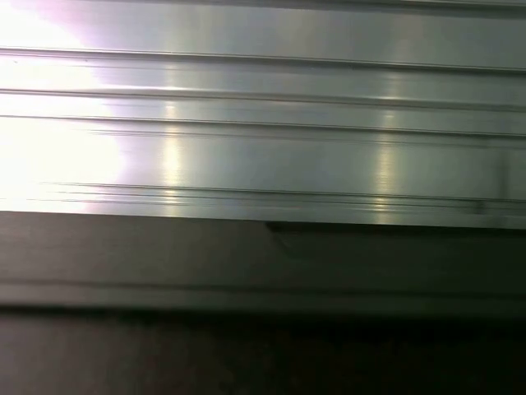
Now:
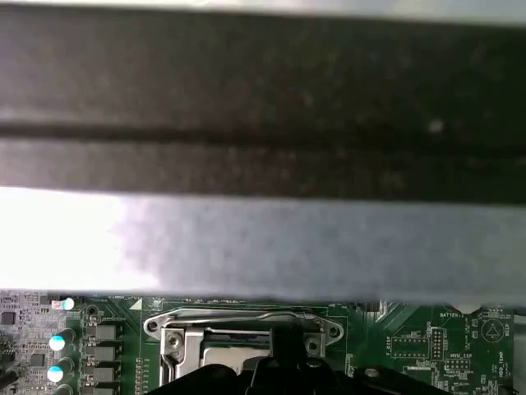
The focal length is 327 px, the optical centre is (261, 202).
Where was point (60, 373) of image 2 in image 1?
out of view
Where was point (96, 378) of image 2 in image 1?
out of view
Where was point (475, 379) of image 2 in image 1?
out of view
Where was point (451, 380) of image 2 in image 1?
out of view
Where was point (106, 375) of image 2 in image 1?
out of view
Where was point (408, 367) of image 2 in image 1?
out of view
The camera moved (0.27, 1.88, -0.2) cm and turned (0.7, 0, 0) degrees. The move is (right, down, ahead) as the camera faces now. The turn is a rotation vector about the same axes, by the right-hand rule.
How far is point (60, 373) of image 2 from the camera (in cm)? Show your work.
Same point in image 1: out of view, so can't triangulate
Estimated depth ≈ 15.7 cm
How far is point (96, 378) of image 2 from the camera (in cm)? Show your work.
Same point in image 1: out of view, so can't triangulate
Estimated depth ≈ 16.0 cm
